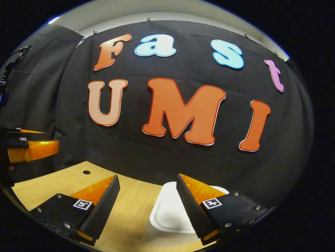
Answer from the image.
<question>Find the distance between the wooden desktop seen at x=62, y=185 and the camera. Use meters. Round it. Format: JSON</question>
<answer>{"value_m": 0.30}</answer>
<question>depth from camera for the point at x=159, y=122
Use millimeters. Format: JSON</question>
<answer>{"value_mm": 488}</answer>
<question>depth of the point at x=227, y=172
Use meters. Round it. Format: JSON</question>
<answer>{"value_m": 0.50}</answer>
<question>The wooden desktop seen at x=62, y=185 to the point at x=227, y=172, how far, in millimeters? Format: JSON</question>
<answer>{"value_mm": 907}</answer>
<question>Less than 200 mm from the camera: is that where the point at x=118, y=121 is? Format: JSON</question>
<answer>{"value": false}</answer>
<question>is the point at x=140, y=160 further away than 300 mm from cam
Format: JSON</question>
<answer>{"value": true}</answer>
